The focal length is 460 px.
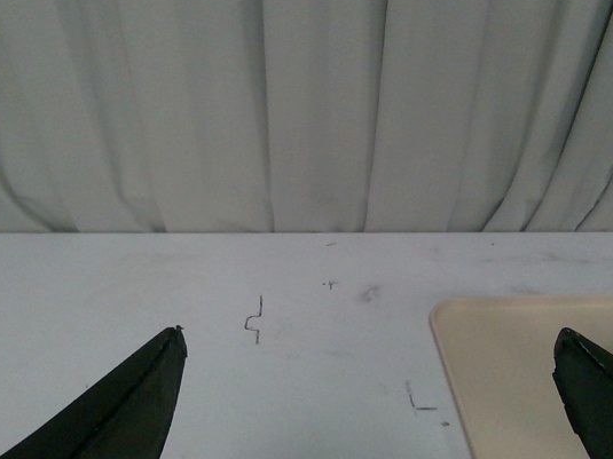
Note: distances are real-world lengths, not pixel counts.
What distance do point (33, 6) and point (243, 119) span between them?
22.0 cm

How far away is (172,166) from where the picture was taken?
541mm

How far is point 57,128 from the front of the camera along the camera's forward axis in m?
0.51

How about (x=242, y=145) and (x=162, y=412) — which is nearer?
(x=162, y=412)

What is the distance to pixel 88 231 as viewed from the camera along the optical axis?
0.62m

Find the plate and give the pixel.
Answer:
(525, 382)

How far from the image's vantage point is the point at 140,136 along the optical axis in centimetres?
52.6

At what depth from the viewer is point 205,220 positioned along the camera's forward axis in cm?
59.6

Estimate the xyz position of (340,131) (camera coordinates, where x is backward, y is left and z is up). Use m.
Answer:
(-0.510, -0.039, 0.110)

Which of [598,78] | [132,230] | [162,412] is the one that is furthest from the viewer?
[132,230]

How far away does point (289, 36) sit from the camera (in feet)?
1.47

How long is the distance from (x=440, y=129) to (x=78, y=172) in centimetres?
42.4

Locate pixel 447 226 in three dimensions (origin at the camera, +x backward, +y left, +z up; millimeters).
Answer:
(-593, -184, 4)

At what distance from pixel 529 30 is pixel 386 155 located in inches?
7.48

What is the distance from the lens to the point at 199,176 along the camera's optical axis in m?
0.55

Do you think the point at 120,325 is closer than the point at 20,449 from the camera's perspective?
No

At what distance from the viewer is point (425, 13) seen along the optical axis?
43.2 cm

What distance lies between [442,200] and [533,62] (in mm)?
183
